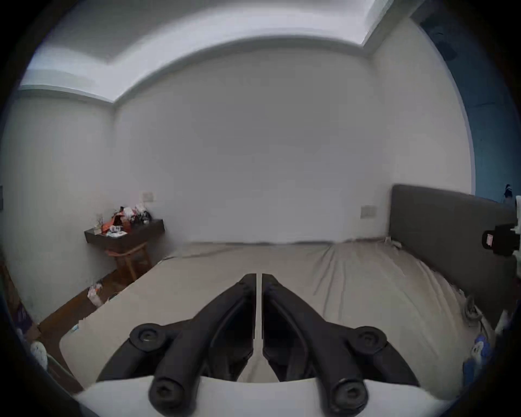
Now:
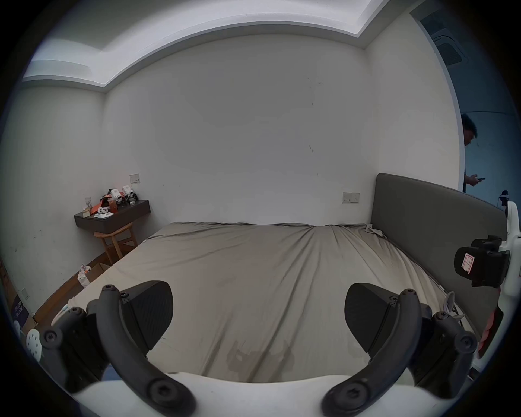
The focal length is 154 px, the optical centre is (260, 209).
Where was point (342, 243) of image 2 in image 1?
[364, 257]
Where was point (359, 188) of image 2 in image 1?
[376, 201]
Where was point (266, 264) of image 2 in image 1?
[293, 284]
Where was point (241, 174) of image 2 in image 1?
[260, 193]
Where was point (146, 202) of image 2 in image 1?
[161, 221]
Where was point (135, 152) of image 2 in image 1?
[148, 170]
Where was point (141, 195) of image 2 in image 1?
[155, 214]
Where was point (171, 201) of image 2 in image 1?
[187, 221]
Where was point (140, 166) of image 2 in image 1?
[154, 184]
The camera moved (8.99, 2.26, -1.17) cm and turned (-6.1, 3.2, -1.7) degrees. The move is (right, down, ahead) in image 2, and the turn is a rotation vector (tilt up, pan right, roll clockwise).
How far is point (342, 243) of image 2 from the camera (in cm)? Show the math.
Match in image 1: (364, 257)
Lens distortion: too large to triangulate
Estimated depth ≈ 98.9 cm
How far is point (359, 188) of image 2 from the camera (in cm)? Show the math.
Match in image 1: (376, 201)
Lens distortion: too large to triangulate
Estimated depth ≈ 119.8 cm
